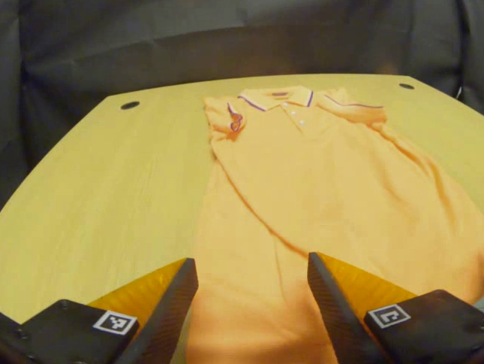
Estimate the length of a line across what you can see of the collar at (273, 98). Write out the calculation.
Real size ≈ 16.7 cm
Endpoints: (246, 101), (312, 96)
Size in pixels = √((312 - 246)² + (101 - 96)²) = 66 px
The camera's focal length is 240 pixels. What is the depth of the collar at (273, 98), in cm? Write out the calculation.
Depth = focal length × real size / size in pixels = 240 × 16.7 / 66 = 60.7 cm
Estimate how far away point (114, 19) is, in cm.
62.9
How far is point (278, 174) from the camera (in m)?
0.331
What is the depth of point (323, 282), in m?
0.106
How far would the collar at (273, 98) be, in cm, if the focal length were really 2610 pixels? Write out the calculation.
Depth = focal length × real size / size in pixels = 2610 × 16.7 / 66 = 660.4 cm
